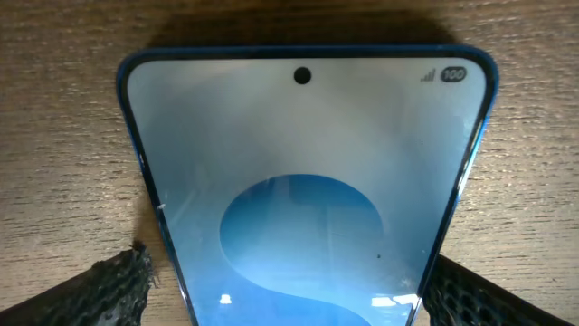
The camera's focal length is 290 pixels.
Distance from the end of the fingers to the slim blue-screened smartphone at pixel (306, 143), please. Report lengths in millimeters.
approx. 50 mm
